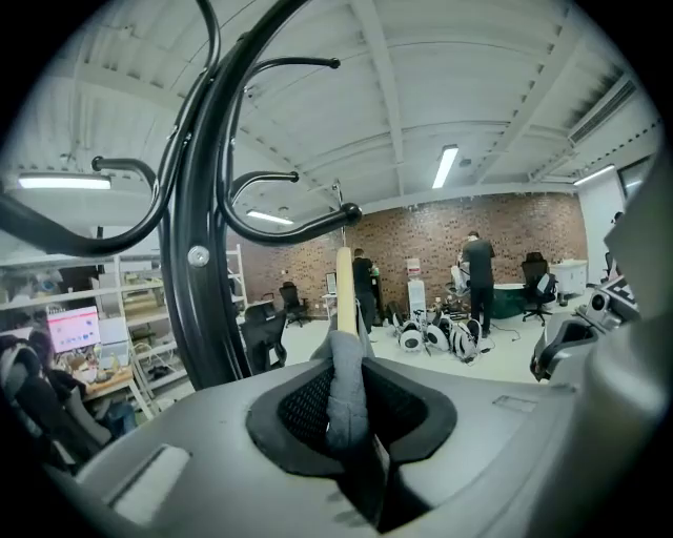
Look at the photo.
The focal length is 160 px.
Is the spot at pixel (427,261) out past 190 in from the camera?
nope
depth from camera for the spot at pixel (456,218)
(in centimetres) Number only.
263.2
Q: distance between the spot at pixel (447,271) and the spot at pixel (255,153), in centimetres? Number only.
359.9
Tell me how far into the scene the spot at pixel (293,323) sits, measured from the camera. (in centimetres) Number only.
389.1
